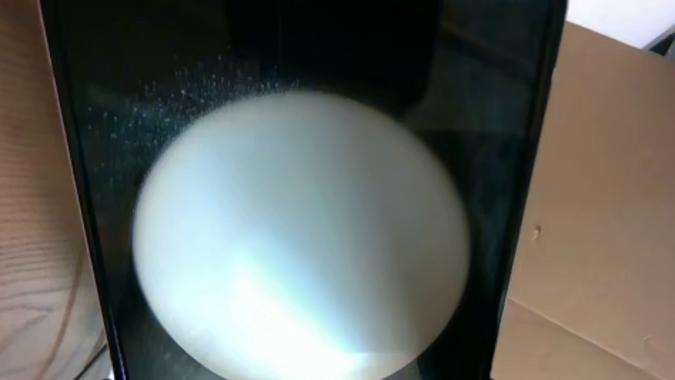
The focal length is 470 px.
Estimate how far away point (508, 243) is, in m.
0.077
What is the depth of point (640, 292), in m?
0.668
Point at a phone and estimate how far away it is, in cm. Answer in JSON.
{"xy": [437, 55], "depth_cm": 6.6}
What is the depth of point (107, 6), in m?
0.063
